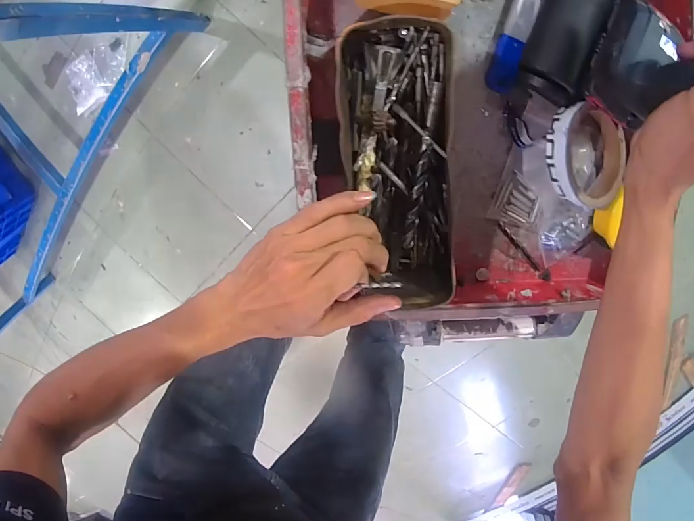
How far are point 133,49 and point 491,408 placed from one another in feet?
5.560

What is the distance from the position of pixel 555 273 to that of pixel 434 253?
0.467 ft

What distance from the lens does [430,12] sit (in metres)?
0.254

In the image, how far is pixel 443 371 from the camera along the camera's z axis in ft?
4.377

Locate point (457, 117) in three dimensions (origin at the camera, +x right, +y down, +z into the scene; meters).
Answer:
(0.096, -0.124, 0.328)

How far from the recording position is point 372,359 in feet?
2.112

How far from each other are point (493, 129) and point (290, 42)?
0.620 ft

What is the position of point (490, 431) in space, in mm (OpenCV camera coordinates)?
(572, 705, 1473)

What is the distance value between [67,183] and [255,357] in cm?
75.3

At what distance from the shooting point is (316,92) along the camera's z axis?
0.311m

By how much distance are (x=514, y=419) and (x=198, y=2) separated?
176.9 centimetres

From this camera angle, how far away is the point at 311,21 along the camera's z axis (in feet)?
0.954

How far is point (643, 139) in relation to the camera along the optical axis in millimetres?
184

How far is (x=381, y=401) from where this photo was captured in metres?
0.598

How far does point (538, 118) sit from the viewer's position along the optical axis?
0.323m

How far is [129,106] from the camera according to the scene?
936 millimetres

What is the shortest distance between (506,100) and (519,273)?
0.588ft

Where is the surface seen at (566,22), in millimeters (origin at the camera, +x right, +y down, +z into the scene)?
(166, -175, 232)
